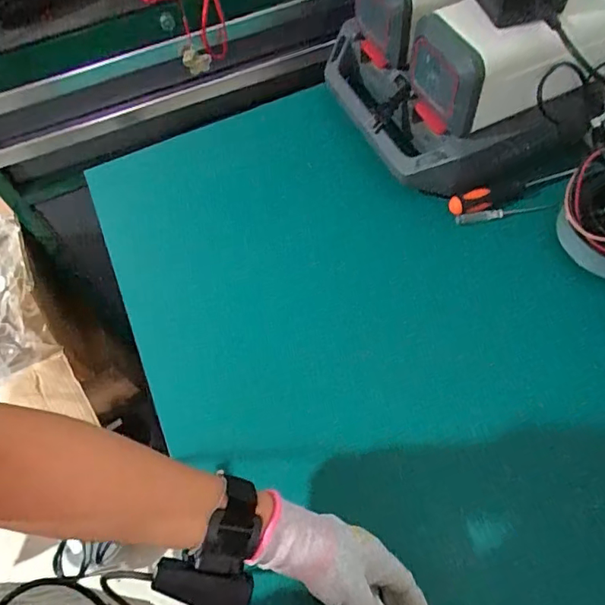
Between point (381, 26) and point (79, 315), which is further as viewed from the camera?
point (79, 315)

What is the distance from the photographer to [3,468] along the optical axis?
268 mm

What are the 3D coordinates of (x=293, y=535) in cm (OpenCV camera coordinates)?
(-0.6, 15.9, 34.4)

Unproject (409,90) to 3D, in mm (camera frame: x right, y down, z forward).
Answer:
(128, -255, 605)

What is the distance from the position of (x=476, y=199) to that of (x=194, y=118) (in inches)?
18.73

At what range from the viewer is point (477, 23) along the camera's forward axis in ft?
1.621

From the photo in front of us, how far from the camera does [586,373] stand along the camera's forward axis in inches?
21.46

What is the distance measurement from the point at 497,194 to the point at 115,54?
0.520 metres

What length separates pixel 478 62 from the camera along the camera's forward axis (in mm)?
501

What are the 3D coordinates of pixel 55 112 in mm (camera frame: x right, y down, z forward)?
(-338, -260, 687)

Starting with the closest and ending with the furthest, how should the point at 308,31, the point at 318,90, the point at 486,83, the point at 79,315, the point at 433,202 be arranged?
the point at 486,83
the point at 433,202
the point at 318,90
the point at 308,31
the point at 79,315

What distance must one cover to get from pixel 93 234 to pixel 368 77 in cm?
55.7

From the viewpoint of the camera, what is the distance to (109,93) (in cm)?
71.4

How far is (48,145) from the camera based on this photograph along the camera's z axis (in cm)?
73.3

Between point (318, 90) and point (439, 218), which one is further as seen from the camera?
point (318, 90)

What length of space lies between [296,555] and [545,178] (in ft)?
1.635

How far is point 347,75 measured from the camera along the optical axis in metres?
0.681

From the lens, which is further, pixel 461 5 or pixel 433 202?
pixel 433 202

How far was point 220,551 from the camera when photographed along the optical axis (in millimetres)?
334

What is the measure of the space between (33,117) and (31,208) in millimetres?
206

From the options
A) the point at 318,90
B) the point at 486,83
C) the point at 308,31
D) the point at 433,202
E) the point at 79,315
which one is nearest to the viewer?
the point at 486,83

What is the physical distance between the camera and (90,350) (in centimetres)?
110.6

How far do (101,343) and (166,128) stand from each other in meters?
0.524
